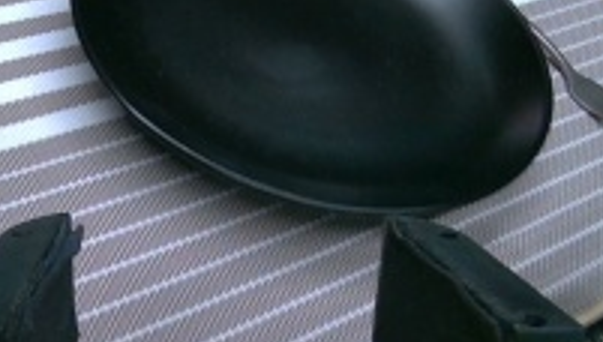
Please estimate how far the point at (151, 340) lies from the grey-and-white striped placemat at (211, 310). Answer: 2.4cm.
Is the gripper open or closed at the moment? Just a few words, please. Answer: It's open
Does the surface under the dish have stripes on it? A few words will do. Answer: Yes, it's striped
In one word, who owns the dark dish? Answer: Unknown
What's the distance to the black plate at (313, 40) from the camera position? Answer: 31.3cm.
